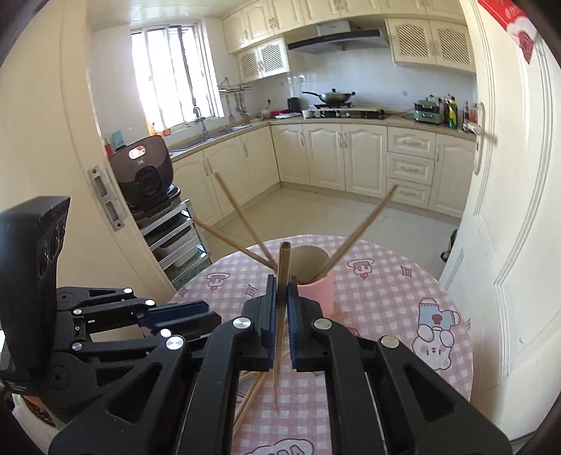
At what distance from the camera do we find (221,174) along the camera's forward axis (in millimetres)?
1810

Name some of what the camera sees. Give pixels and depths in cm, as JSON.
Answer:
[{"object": "checked tablecloth", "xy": [385, 286], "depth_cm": 34.8}, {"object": "pink cup", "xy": [317, 294], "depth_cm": 27.0}]

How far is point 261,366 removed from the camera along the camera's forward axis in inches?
2.64

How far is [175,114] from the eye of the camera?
187.2cm

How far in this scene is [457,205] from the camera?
132.5 cm

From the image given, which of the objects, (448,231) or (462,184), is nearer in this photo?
(462,184)

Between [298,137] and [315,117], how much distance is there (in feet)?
0.899

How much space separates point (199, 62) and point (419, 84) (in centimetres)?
235.4

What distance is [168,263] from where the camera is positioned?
0.941m

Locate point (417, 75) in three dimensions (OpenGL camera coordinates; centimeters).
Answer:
(127.3, 140.4, -131.4)

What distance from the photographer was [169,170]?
836mm

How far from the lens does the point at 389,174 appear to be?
162.6 cm

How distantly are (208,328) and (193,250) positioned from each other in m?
1.030

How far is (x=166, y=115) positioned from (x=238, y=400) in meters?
2.380

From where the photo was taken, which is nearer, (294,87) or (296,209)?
(296,209)

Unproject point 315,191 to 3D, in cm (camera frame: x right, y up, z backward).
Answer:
(37.6, 38.5, -224.7)

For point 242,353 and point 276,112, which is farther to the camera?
point 276,112

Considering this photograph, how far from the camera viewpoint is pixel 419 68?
4.097ft
